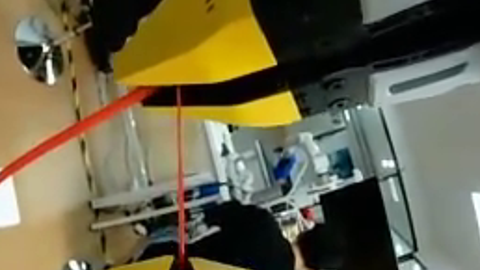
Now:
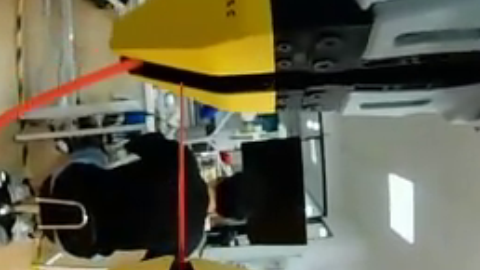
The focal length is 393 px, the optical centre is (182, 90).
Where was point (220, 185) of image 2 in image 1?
[302, 240]
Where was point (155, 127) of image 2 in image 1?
[230, 195]
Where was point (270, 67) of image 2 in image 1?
[270, 59]
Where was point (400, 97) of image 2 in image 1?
[431, 68]
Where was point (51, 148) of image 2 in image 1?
[129, 232]
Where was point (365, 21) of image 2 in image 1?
out of view
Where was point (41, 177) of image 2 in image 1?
[123, 262]
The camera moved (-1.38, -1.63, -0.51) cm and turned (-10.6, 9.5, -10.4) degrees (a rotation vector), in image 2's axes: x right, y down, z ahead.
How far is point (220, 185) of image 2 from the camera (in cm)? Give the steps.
Match in image 1: (302, 240)
Lens distortion: too large to triangulate
Depth by eye ≈ 152.2 cm
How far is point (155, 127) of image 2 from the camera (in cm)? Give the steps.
Match in image 1: (230, 195)
Lens distortion: small
With the camera's turn undone = (230, 195) rotated by (10.6, -9.5, 10.4) degrees = (152, 121)
Shift in y = 121 − 127 = -6 px, too small to triangulate
Depth by eye ≈ 182.4 cm
